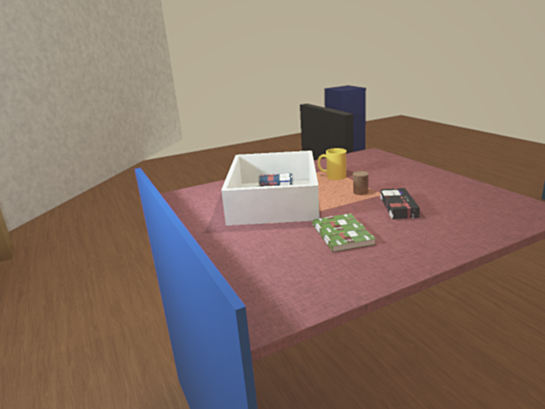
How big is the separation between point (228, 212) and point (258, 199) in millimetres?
106

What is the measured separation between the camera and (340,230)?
1.230m

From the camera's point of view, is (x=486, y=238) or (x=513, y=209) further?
(x=513, y=209)

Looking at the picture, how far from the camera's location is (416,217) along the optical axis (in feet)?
4.303

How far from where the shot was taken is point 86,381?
6.819 feet

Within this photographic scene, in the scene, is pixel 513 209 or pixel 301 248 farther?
pixel 513 209

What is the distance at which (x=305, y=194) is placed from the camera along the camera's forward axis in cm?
131.9

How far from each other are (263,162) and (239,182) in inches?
5.15

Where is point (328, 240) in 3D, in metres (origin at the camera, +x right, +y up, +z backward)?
(0.157, -0.102, -1.181)

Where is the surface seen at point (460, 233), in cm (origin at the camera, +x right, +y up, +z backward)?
(54.5, -8.4, -119.8)

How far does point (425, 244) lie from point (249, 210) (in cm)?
53.9

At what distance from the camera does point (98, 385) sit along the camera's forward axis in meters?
2.046

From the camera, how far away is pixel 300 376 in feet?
6.496

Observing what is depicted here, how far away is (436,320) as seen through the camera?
225.3 centimetres

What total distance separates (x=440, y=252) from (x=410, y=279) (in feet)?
0.540

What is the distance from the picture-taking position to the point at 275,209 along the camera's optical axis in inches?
52.79

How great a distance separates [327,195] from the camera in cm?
154.4

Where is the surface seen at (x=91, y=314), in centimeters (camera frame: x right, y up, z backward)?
(-107.4, -65.3, -258.2)

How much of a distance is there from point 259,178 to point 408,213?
58.7 centimetres

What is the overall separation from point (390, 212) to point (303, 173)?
1.517 ft
